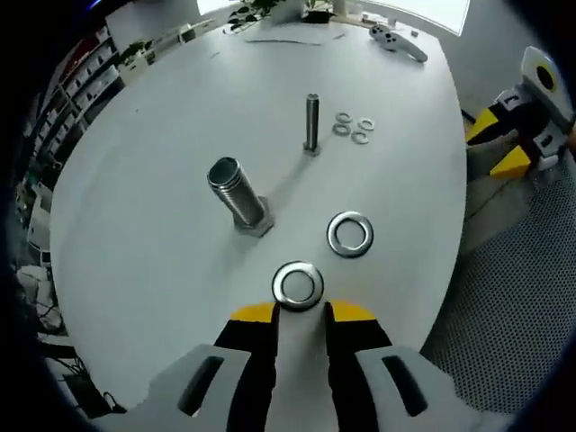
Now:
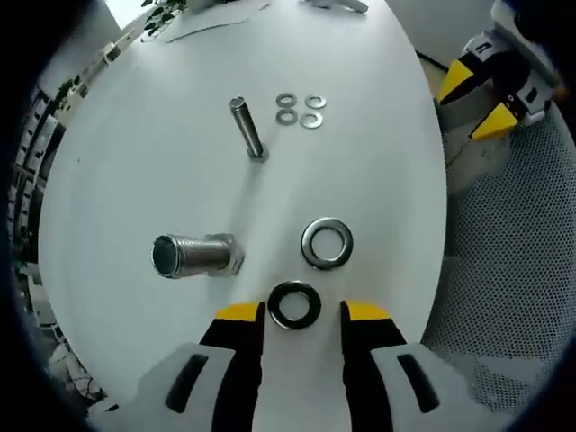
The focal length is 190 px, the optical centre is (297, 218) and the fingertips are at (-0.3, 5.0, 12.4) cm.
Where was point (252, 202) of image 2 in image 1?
[295, 184]
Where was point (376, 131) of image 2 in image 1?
[412, 160]
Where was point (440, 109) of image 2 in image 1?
[470, 157]
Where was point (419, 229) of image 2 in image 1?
[433, 248]
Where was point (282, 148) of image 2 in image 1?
[332, 151]
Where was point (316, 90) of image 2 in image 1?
[369, 116]
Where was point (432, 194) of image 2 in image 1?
[449, 223]
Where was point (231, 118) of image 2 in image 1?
[303, 108]
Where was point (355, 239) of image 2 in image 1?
[375, 238]
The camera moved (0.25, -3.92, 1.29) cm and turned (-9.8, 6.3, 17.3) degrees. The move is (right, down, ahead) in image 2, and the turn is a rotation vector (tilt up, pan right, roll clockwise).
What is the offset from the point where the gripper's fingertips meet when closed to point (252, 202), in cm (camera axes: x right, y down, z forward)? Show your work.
In image 1: (295, 184)
Lens distortion: small
Corrected for the turn = (295, 184) rotated by (9.8, -6.3, -17.3) degrees = (258, 155)
Disparity in y = 155 − 202 = -47 px
Pixels from centre = 155 − 218 = -63 px
Depth = (focal length × move down − pixels from centre × move ahead) ÷ disparity = (190 × (-3.92) − (-63) × 1.29) ÷ (-47) = (-744.8 − (-81.27)) ÷ (-47) = -663.53 ÷ (-47) = 14.1 cm
Right of the camera = (x − centre x) × depth ÷ focal length = (252 − 297) × 14.1 ÷ 190 = -3.3 cm
Down from the camera = (y − centre y) × depth ÷ focal length = (202 − 218) × 14.1 ÷ 190 = -1.2 cm
Offset = (right, down, depth) − fingertips = (-3.3, -1.2, 14.1) − (-0.3, 5.0, 12.4) = (-3.0, -6.2, 1.7) cm
Would the fingertips close on that exact spot? no
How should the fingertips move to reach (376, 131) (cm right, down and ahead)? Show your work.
In image 1: (412, 160)
Lens distortion: too large to triangulate
Estimated depth ≈ 14.5 cm
Right of the camera ≈ 7.0 cm
Down from the camera ≈ -7.6 cm
Offset = (right, down, depth) − fingertips = (7.0, -7.6, 14.5) − (-0.3, 5.0, 12.4) = (7.3, -12.6, 2.1) cm
Would the fingertips close on that exact spot? no
